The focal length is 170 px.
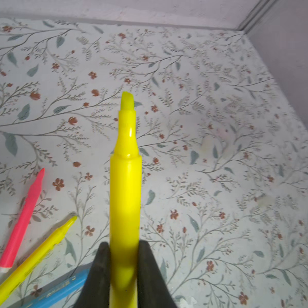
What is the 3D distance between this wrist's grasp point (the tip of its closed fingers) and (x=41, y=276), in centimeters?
18.9

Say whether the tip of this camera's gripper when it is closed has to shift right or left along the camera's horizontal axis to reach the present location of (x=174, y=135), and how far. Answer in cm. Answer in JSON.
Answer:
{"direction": "right", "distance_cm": 5.5}

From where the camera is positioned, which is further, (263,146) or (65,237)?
(263,146)

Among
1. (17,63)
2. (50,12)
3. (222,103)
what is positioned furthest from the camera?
(222,103)

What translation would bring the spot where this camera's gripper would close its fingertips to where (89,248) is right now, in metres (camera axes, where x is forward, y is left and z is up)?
(0.141, 0.075, -0.075)

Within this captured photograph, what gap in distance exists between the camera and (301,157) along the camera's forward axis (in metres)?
0.540

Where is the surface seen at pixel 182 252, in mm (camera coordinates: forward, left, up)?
(296, -44, -151)

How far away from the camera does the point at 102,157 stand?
0.285 metres

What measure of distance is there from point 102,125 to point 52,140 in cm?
8.7

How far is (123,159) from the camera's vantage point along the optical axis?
75 millimetres

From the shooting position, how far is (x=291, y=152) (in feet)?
1.736

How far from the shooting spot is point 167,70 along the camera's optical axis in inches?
17.01

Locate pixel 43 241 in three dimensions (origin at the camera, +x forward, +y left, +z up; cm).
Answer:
(21.1, 14.7, -10.9)

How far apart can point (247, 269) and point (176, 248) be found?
0.472ft

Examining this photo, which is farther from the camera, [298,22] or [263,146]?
[298,22]

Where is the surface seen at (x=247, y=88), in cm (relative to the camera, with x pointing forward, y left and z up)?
(55.5, -26.8, 17.9)

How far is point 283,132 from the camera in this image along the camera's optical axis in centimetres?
54.9

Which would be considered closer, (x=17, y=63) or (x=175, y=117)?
(x=17, y=63)

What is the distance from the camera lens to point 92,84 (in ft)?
1.064

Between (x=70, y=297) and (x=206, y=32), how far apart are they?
27.21 inches

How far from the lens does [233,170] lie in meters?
0.412

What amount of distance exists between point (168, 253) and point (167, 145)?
0.177 metres

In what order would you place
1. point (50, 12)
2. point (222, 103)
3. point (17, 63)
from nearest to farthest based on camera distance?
point (17, 63) < point (50, 12) < point (222, 103)

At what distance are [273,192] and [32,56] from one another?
22.56 inches

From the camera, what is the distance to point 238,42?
24.91 inches

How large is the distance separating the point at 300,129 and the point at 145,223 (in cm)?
56.5

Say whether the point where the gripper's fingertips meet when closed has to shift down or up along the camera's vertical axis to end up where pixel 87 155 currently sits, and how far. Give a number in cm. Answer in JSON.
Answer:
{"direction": "up", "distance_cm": 4.8}
